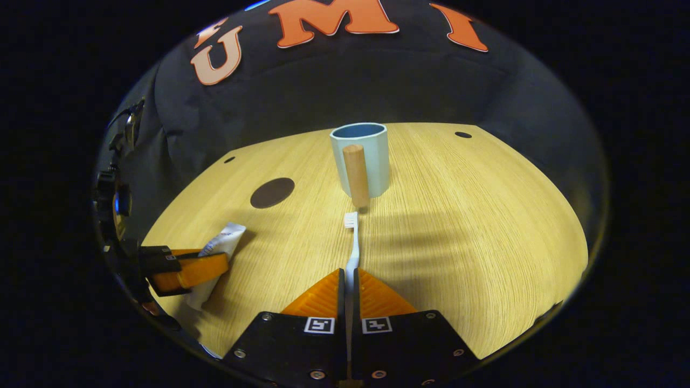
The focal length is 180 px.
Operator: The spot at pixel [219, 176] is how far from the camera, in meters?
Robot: 0.462 m
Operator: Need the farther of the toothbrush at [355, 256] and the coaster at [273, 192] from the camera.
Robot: The coaster
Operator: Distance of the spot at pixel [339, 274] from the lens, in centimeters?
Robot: 13.2 cm
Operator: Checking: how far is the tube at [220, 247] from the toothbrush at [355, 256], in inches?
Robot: 6.7 in
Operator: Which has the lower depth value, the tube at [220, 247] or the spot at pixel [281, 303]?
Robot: The spot at pixel [281, 303]
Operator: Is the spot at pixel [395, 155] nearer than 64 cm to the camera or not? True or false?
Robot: True
